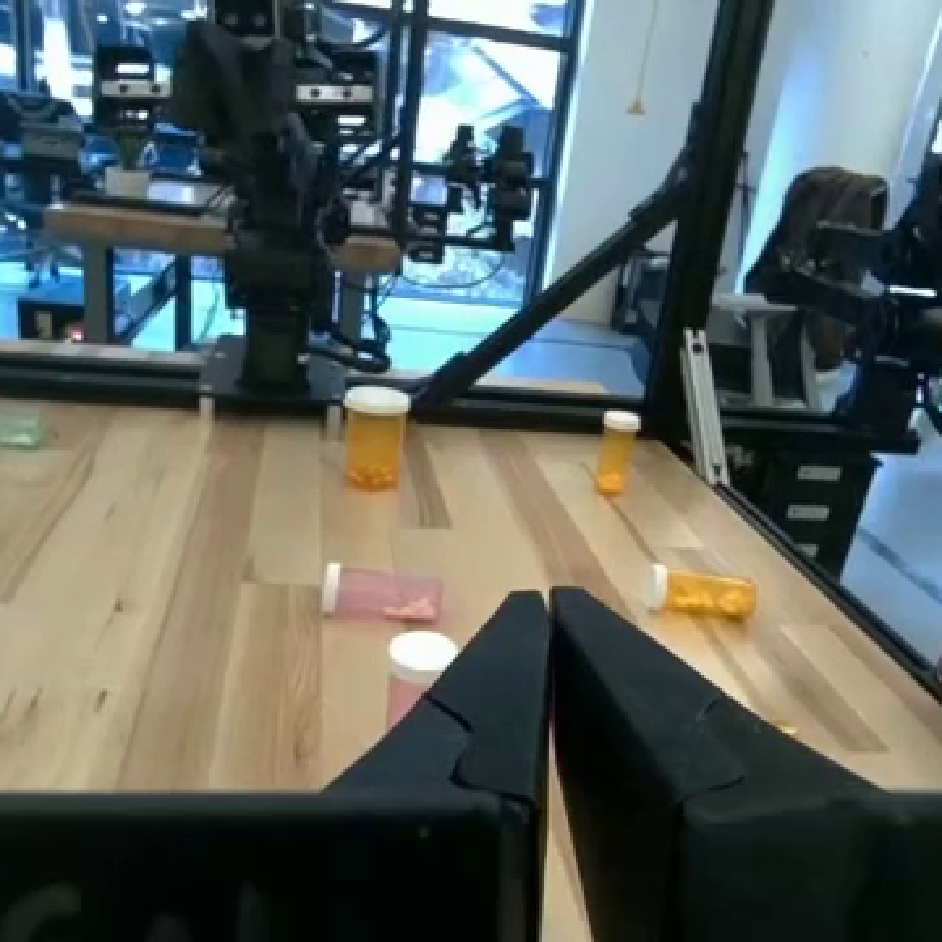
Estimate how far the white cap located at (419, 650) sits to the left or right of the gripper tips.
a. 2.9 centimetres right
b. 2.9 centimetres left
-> b
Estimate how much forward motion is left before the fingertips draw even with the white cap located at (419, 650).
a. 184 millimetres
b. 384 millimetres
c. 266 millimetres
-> a
